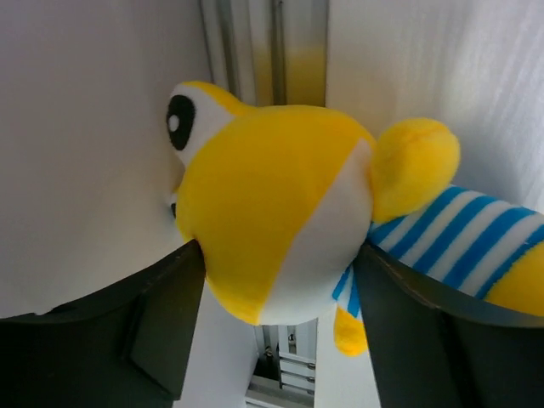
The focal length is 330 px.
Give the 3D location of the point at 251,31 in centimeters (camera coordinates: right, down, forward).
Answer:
(-1.3, -8.8, 16.7)

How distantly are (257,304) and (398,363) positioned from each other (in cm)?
5.7

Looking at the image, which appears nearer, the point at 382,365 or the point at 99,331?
the point at 99,331

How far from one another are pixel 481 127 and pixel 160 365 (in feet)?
0.51

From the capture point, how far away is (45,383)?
0.06 m

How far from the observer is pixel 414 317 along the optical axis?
0.08 meters

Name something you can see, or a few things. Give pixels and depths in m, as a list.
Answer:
- metal corner profile (272, 43): 0.166 m

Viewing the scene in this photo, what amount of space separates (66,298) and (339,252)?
11.1 centimetres

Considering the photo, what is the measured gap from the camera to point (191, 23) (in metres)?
0.17

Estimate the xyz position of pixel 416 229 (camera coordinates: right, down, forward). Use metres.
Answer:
(0.051, 0.009, 0.121)

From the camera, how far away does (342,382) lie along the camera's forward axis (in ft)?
1.03

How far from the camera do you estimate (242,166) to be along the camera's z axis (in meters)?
0.12

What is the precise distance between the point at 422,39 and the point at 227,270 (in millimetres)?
119

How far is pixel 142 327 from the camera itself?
8.3 centimetres

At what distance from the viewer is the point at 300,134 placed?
122 millimetres

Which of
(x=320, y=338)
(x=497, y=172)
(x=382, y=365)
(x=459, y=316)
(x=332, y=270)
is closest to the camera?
(x=459, y=316)

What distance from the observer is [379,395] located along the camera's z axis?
111mm

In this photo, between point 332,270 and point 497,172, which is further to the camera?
point 497,172
